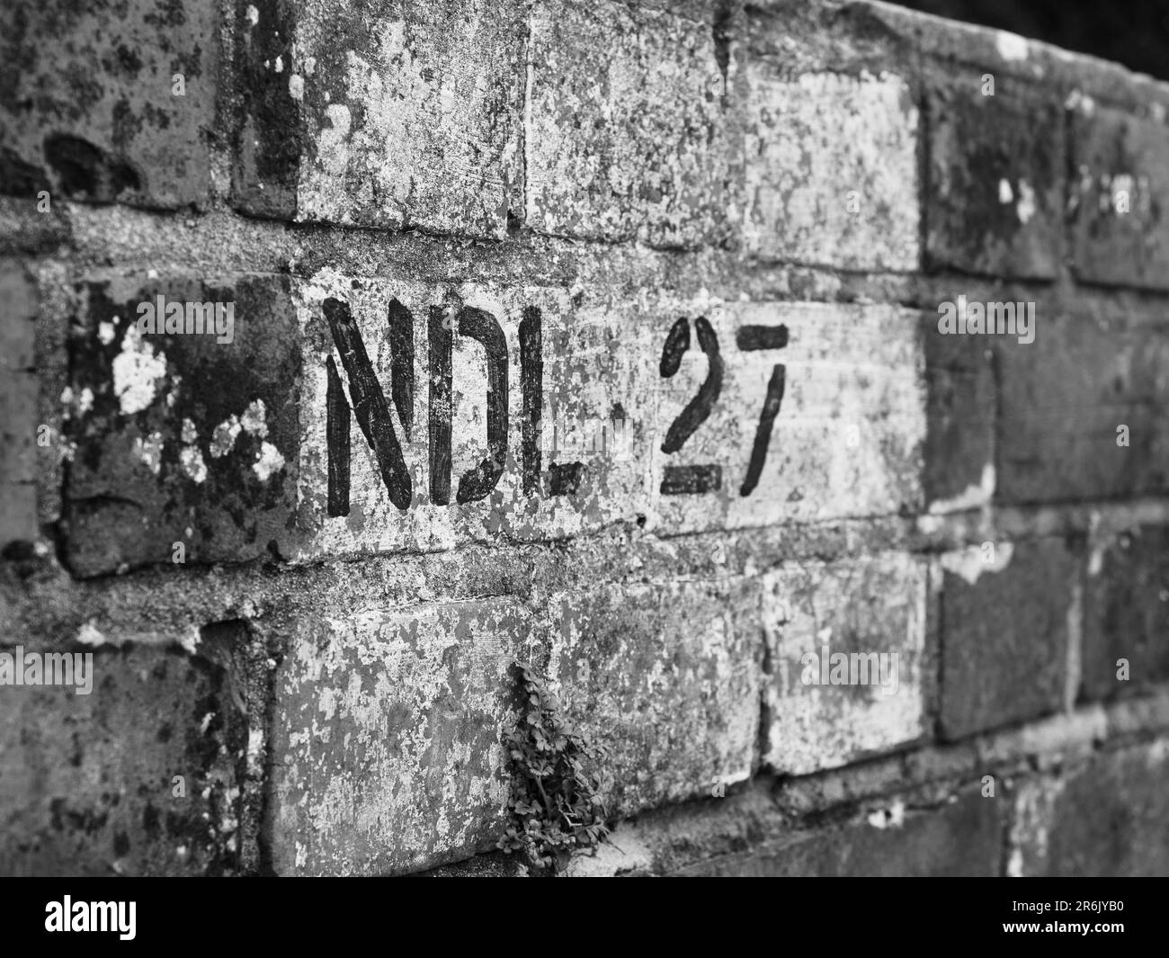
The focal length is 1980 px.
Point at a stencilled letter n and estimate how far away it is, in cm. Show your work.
Position in the image: (363, 407)
Edges: (347, 304), (347, 513)
Apparent size = 513 − 304 = 209 px
Actual size ≈ 5.2 cm
Distance from the camera = focal length × actual size / apparent size = 1980 × 5.2 / 209 = 49.3 cm
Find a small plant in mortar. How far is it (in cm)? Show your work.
Position in the image: (548, 782)
Edges: (525, 665), (560, 868)
Apparent size = √((560 − 525)² + (868 − 665)²) = 206 px
Actual size ≈ 5.5 cm
Distance from the camera = focal length × actual size / apparent size = 1980 × 5.5 / 206 = 52.9 cm
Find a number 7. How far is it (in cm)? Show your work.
Position in the image: (770, 401)
Edges: (748, 495), (768, 326)
Apparent size = √((768 − 748)² + (495 − 326)²) = 170 px
Actual size ≈ 5.0 cm
Distance from the camera = focal length × actual size / apparent size = 1980 × 5.0 / 170 = 58.2 cm
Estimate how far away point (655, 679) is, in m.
0.56
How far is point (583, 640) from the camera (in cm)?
54.3
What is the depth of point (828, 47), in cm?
61.1
